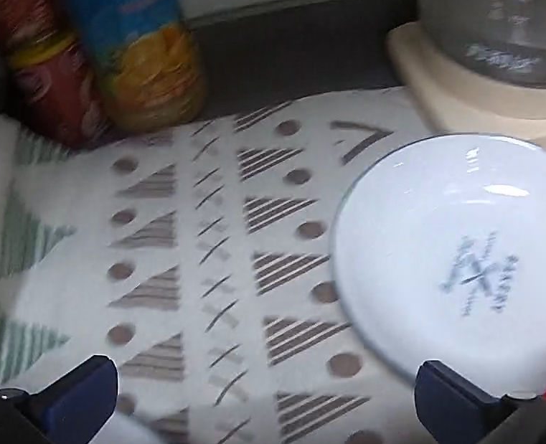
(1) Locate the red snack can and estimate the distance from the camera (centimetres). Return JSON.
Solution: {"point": [27, 30], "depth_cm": 34.1}
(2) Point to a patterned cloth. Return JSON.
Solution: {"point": [178, 267]}
